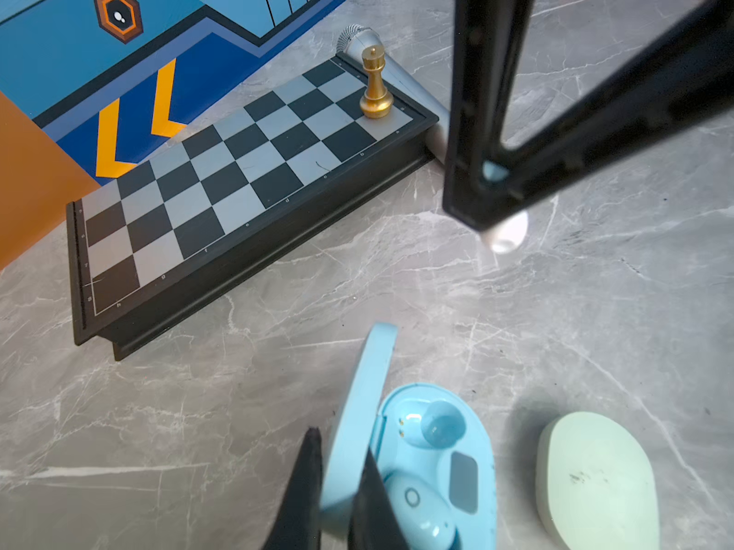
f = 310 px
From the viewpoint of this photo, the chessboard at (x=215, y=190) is 0.251 meters away.
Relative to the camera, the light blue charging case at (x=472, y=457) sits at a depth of 0.107 meters.
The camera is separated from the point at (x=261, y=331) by 0.227 meters.
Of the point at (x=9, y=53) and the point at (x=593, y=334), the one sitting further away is the point at (x=9, y=53).
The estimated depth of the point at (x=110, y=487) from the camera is 0.185 meters.
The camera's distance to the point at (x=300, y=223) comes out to 0.250 meters.
